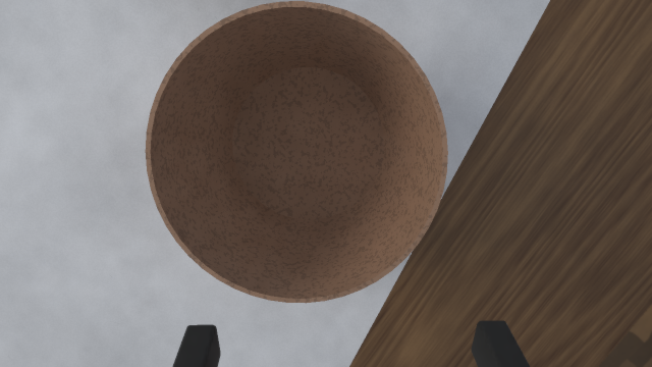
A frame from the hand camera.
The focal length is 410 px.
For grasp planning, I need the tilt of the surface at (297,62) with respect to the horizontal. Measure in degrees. Roughly 69 degrees.
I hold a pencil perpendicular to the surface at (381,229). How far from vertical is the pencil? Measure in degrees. Roughly 80 degrees.
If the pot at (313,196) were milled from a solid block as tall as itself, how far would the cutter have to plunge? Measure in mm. Roughly 70 millimeters.
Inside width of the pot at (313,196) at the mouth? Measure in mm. Roughly 110 millimeters.
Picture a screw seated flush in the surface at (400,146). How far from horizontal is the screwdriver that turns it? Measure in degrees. Roughly 16 degrees.
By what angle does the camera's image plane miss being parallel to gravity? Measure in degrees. Roughly 80 degrees.
